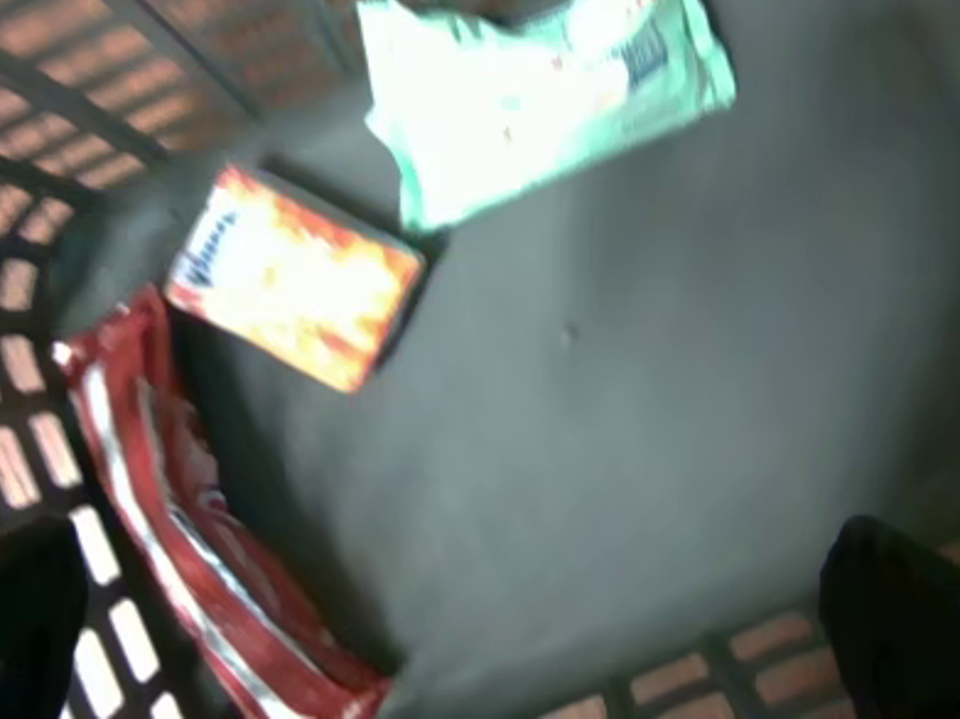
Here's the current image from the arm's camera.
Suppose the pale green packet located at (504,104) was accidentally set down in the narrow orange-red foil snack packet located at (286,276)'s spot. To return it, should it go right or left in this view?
Right.
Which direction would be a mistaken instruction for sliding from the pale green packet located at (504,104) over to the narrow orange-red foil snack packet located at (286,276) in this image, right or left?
Right.
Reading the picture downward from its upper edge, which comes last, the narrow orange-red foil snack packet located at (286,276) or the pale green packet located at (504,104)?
The narrow orange-red foil snack packet.
